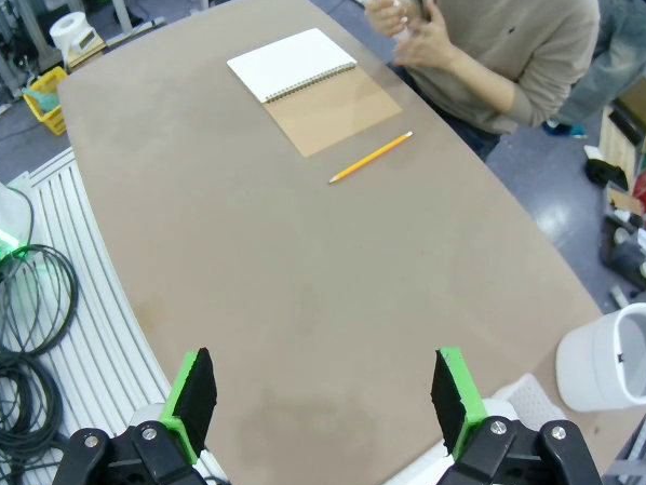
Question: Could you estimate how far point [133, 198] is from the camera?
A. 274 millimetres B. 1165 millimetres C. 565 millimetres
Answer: C

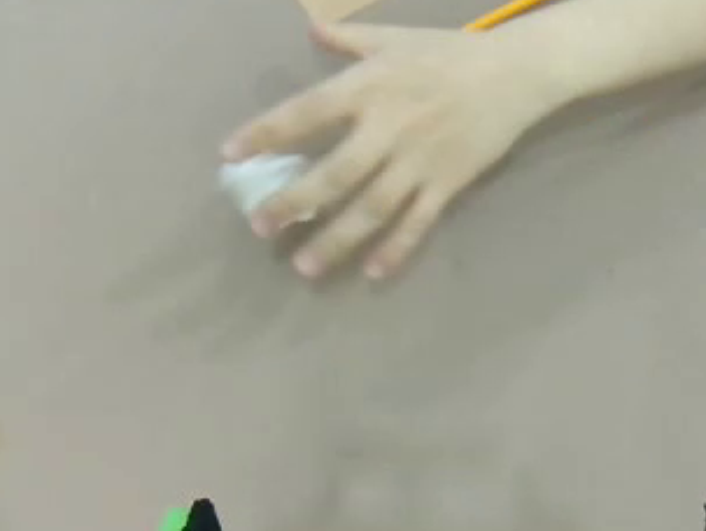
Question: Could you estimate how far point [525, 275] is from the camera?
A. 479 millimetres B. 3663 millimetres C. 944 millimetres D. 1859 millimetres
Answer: A

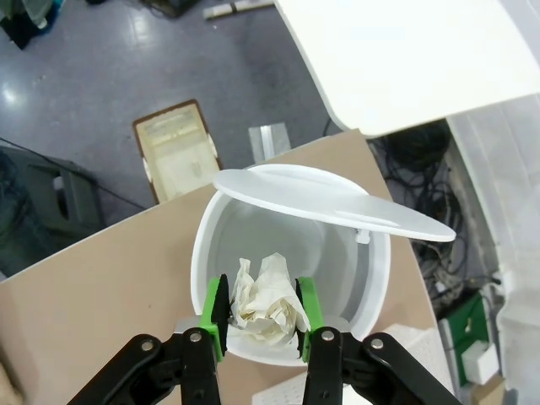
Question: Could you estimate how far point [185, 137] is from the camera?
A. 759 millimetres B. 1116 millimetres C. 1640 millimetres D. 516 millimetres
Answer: B

